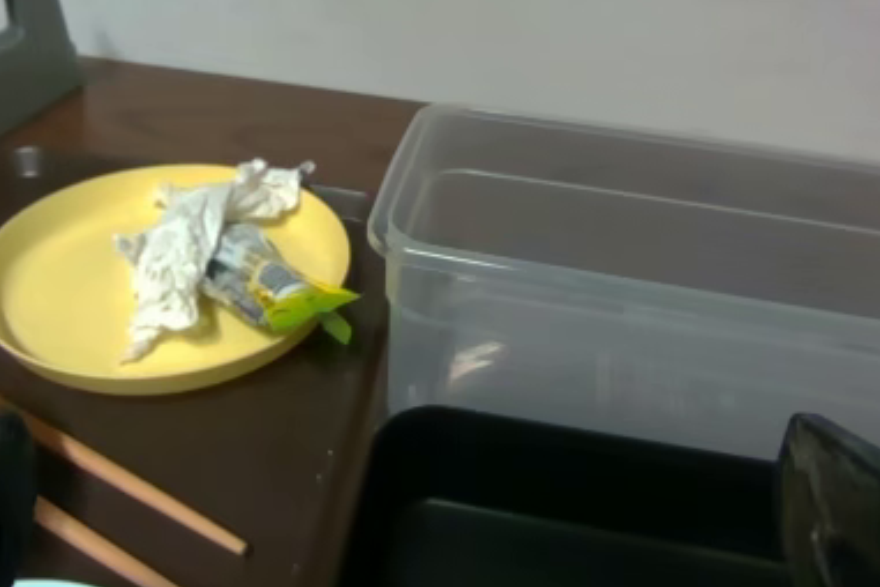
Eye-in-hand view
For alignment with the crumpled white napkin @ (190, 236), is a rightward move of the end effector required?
no
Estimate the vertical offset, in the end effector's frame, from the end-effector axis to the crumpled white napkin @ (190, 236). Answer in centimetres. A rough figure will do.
You'd move 10 centimetres down.
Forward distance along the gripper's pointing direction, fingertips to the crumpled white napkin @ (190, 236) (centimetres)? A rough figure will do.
Still 26 centimetres.
